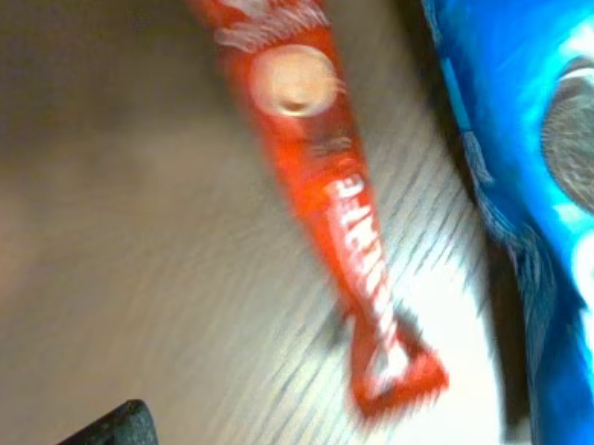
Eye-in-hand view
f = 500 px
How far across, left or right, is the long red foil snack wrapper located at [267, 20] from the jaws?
The left/right gap between the gripper fingers and the long red foil snack wrapper located at [267, 20] measures 2.6 centimeters to the left.

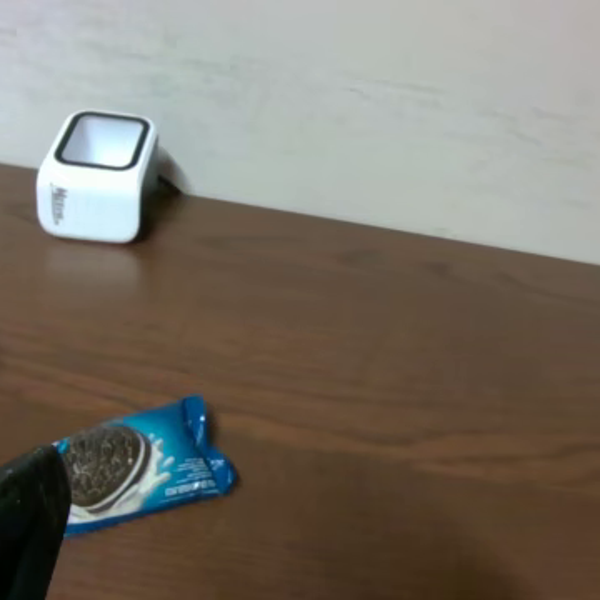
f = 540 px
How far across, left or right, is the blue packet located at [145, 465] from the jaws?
The left/right gap between the gripper fingers and the blue packet located at [145, 465] measures 8.9 centimeters to the left.

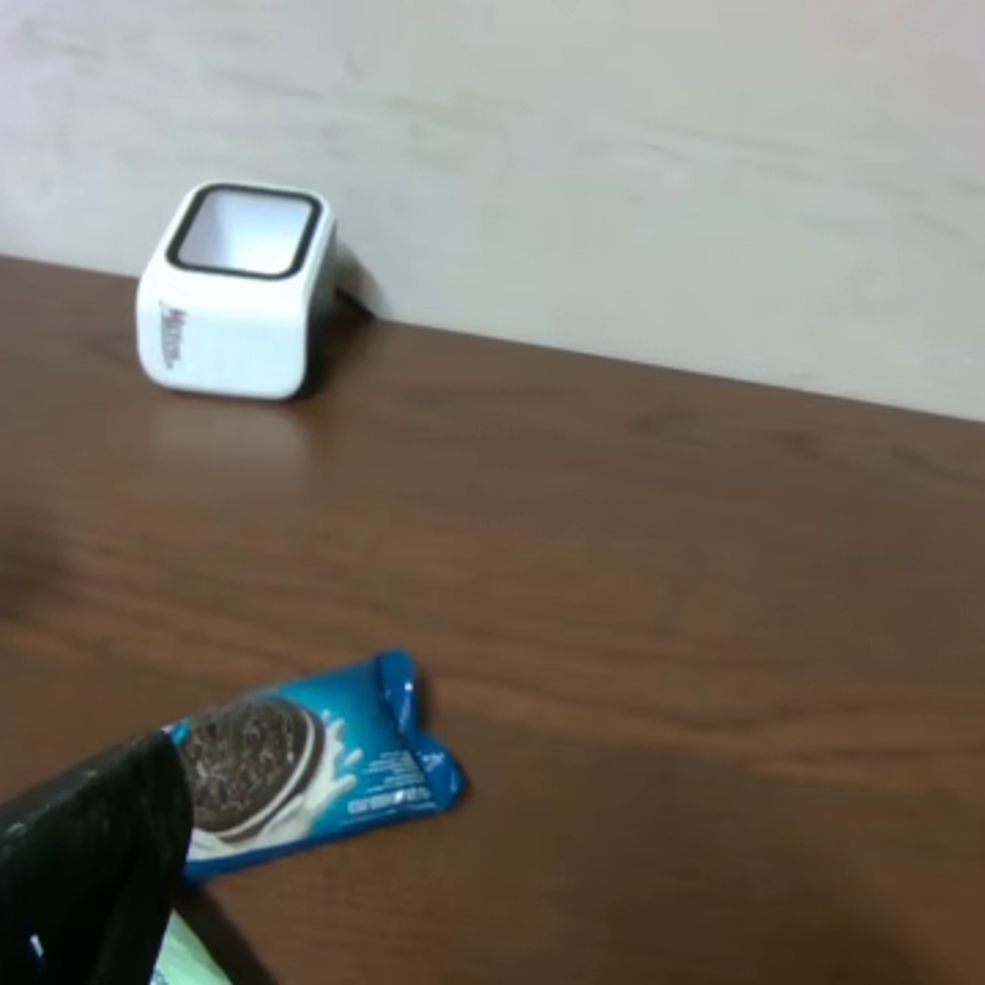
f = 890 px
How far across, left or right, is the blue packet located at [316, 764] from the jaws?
The left/right gap between the gripper fingers and the blue packet located at [316, 764] measures 8.9 centimeters to the left.

